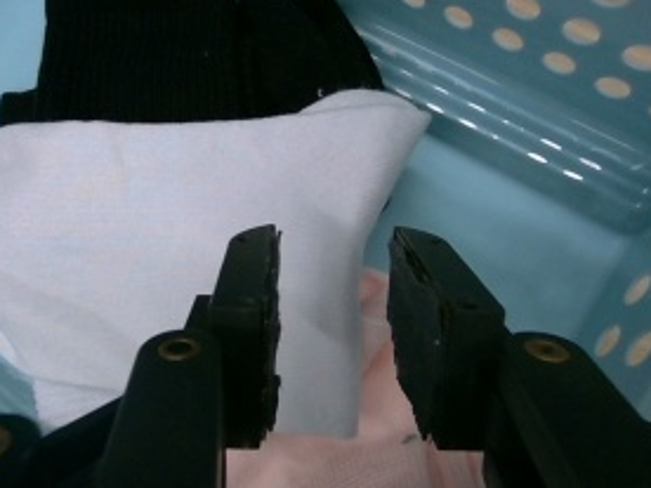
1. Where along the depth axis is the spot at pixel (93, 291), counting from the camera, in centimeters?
14.6 cm
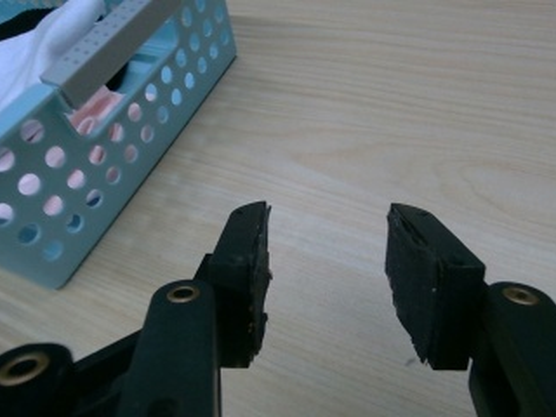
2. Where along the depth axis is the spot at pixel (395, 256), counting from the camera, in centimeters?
9.0 cm
